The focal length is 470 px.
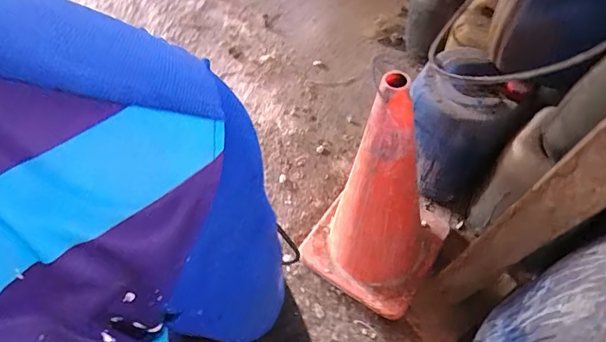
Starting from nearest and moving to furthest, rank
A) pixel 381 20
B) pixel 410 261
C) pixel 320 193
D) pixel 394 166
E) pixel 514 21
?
pixel 394 166
pixel 514 21
pixel 410 261
pixel 320 193
pixel 381 20

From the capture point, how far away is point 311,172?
156.2 cm

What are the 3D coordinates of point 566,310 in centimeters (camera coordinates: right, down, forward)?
(40.7, 21.4, 71.8)

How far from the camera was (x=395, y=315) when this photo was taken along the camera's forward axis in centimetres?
129.6

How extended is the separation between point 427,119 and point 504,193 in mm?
298

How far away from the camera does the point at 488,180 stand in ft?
4.247

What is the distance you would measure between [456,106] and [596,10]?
36.5cm

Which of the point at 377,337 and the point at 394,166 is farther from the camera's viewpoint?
the point at 377,337

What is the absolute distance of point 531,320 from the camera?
805mm

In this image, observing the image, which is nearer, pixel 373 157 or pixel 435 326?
pixel 373 157

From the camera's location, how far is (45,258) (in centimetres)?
16.6

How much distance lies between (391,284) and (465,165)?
0.393m

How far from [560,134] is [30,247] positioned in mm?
1149

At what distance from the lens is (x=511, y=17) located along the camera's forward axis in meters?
1.192

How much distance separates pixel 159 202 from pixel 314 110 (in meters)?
1.555

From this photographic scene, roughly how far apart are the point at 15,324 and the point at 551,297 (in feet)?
2.635

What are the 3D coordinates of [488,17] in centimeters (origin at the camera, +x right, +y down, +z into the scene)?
(55.6, -45.9, 139.7)

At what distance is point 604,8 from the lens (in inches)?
39.62

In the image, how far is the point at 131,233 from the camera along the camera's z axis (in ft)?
0.573

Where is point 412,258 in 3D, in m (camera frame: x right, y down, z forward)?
(0.318, 0.253, 1.350)

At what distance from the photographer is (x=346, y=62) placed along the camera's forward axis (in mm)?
1803

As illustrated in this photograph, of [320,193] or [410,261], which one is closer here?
[410,261]

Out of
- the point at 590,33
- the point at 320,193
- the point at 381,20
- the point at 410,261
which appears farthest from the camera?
the point at 381,20
